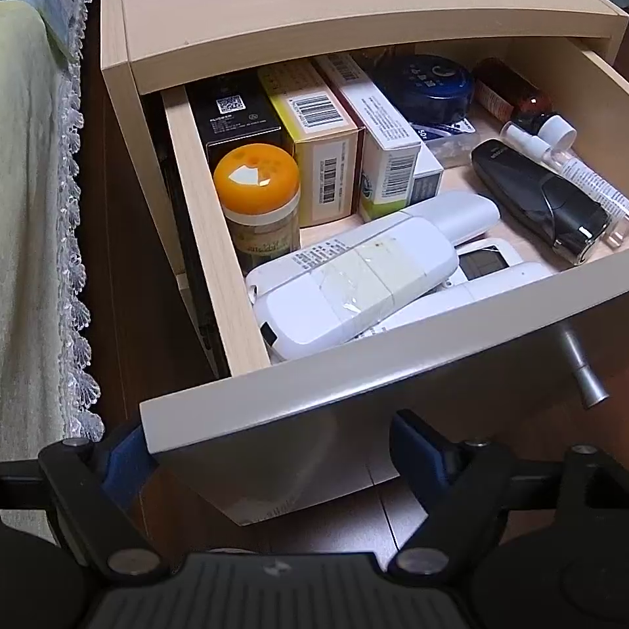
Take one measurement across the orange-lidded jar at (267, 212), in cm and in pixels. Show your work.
Actual size ≈ 6.2 cm
Edges: (246, 144), (281, 255)
Apparent size = √((281 − 246)² + (255 − 144)²) = 116 px
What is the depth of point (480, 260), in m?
0.29
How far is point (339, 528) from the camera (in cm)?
51.9
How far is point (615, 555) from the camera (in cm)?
5.2
